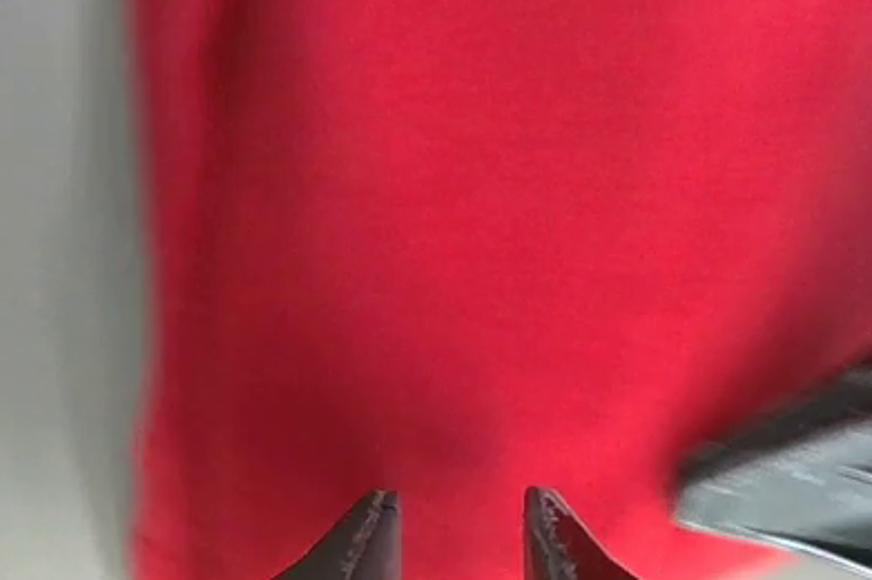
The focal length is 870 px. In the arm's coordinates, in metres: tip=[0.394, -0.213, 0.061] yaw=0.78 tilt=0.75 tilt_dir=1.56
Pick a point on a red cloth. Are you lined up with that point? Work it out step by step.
Red cloth: pixel (543, 163)
Spot straight below the gripper: (390, 461)
Offset right in the picture ≈ 0.028 m
Offset up in the picture ≈ 0.054 m
Picture right, in the arm's axes = (cos(yaw), sin(yaw)) = (cos(0.78), sin(0.78)) = (0.711, 0.703)
Picture up, in the arm's axes = (-sin(yaw), cos(yaw)) = (-0.703, 0.711)
Move = offset right · picture right + offset up · picture up = 0.028 · (0.711, 0.703) + 0.054 · (-0.703, 0.711) = (-0.018, 0.058) m
Goal = tip + move = (0.394, -0.213) + (-0.018, 0.058) = (0.376, -0.155) m
Distance to move = √((-0.018)² + 0.058²) = 0.061 m
Lined up (within 0.02 m)? 0.061 ≥ 0.02, so no
